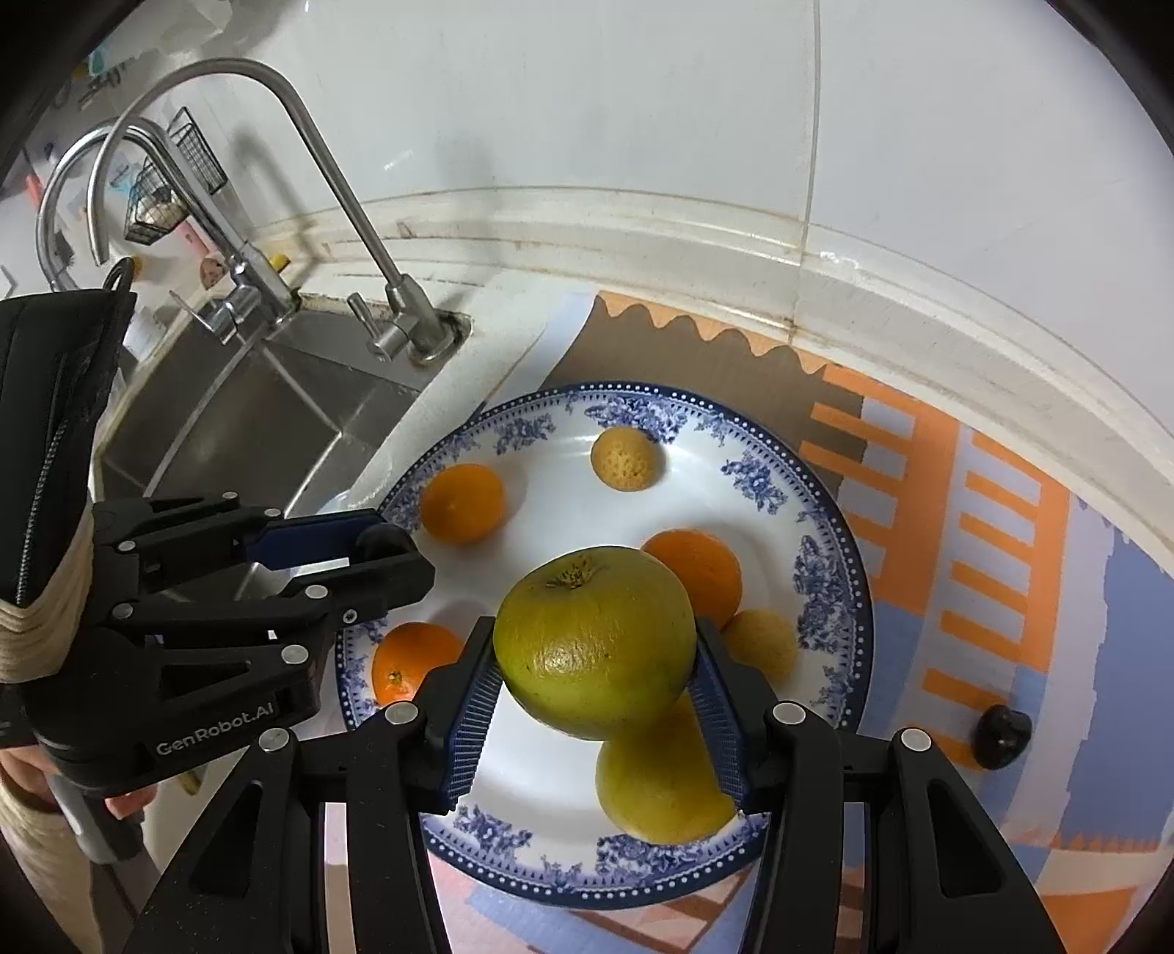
Tell me how wide the green fruit at pixel x=595, y=643 is. Answer in centimeters. No need to be exact. Reply in plain English. -> The green fruit at pixel x=595, y=643 is roughly 5 cm across.
For this image, determine the depth of the yellow fruit at pixel x=661, y=786. Answer in centimeters. No need to be exact. Reply in plain English. -> In camera coordinates, the yellow fruit at pixel x=661, y=786 has a depth of 10 cm.
camera to the green fruit at pixel x=595, y=643 distance pls
Answer in centimeters. No need to be exact. Reply in plain English. -> The photo places the green fruit at pixel x=595, y=643 at a depth of 9 cm.
How far into the scene is the orange at pixel x=698, y=573, counting from the camera? Answer in centimeters. No need to be exact. Reply in plain English. -> The orange at pixel x=698, y=573 lies at roughly 14 cm from the camera.
If you measured straight from the yellow fruit at pixel x=661, y=786 to the orange at pixel x=698, y=573 with a ruler, what would you get? Answer in centimeters. No need to be exact. Reply in plain English. -> In the real scene, the yellow fruit at pixel x=661, y=786 and the orange at pixel x=698, y=573 are separated by 7 cm, point to point.
